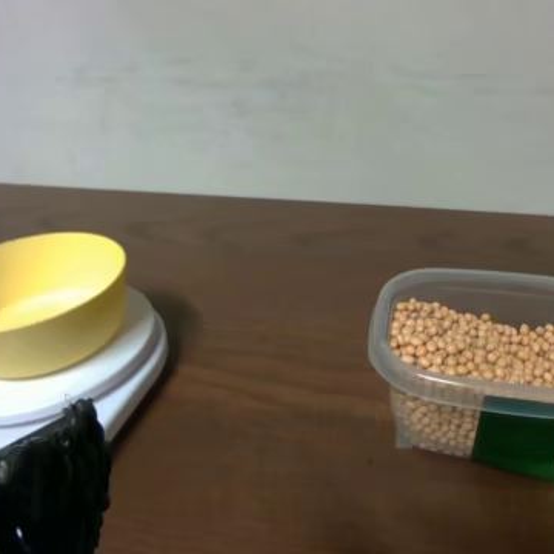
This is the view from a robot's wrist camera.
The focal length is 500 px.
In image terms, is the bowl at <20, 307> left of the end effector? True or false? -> true
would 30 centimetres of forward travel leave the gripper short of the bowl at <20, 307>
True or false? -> false
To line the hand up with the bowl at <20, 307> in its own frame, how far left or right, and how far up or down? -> 22.9 centimetres left and 9.3 centimetres down
